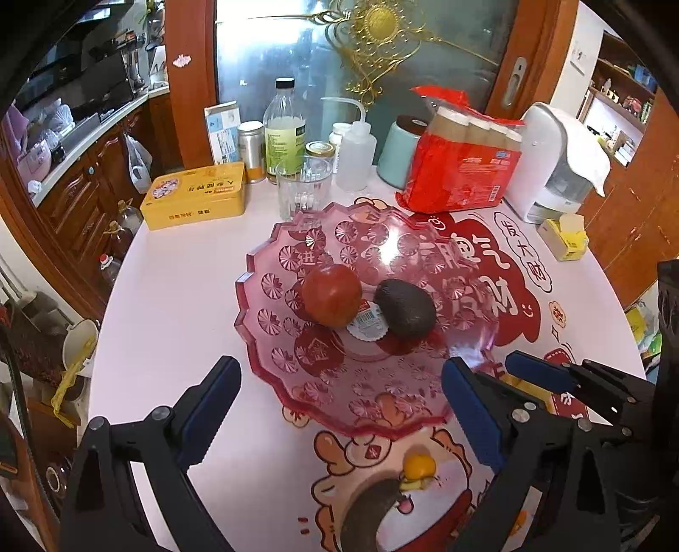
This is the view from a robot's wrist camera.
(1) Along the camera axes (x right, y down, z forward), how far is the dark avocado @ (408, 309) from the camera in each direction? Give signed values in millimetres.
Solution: (74, 22, 264)
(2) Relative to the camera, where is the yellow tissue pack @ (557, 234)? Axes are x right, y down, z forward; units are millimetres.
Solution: (504, -123, 433)
